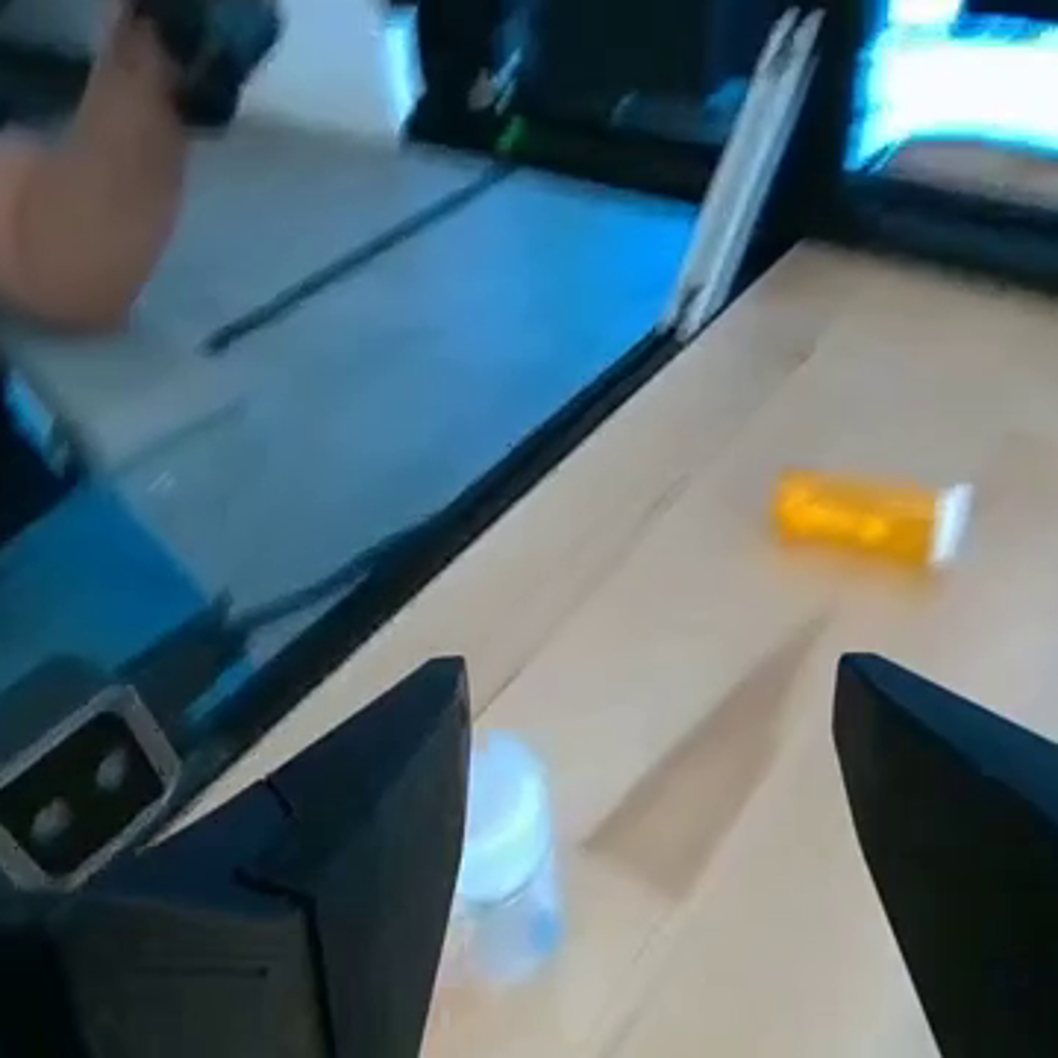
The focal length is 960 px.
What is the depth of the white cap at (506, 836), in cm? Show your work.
True size ≈ 3.4 cm
Edges: (499, 898), (518, 738)
Size in pixels = √((518 − 499)² + (898 − 738)²) = 161 px
Depth = focal length × true size / size in pixels = 960 × 3.4 / 161 = 20.3 cm
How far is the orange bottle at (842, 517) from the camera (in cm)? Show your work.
True size ≈ 6.4 cm
Edges: (773, 512), (963, 527)
Size in pixels = √((963 − 773)² + (527 − 512)²) = 191 px
Depth = focal length × true size / size in pixels = 960 × 6.4 / 191 = 32.2 cm
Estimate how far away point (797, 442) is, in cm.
38.4
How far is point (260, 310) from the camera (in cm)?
196.9
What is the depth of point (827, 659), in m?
0.301
